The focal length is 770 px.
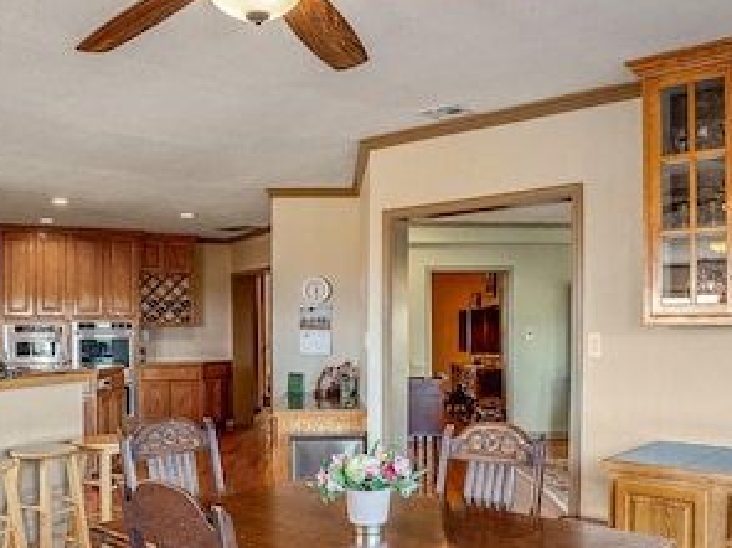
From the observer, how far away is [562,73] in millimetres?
3636

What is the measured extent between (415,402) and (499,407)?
336 cm

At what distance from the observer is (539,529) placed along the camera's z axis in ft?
7.31

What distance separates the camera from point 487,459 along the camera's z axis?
261 centimetres

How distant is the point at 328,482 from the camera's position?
2161 millimetres

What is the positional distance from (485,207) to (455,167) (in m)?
0.29

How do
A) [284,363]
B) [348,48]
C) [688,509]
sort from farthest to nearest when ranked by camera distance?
[284,363] > [688,509] > [348,48]

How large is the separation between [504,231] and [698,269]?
17.7 feet

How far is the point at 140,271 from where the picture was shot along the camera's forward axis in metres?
9.02

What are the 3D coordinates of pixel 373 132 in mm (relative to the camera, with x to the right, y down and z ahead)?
(43, -831, 4718)

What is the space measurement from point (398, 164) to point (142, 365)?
5.27 metres

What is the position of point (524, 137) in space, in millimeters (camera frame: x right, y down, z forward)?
(841, -711, 4188)

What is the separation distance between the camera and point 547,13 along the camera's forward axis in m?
2.95

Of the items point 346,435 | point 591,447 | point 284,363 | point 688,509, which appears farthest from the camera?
point 284,363

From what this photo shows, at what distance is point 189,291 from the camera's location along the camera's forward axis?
9503mm

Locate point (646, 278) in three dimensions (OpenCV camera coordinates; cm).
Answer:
(123, 3, 340)

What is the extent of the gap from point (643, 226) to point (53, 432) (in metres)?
3.28

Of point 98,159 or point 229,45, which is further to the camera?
point 98,159

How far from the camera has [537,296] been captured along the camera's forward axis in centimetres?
880

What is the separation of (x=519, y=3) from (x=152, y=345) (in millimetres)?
7467

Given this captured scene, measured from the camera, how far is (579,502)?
382cm

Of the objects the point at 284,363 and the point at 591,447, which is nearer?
the point at 591,447

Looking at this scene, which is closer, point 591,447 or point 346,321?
point 591,447
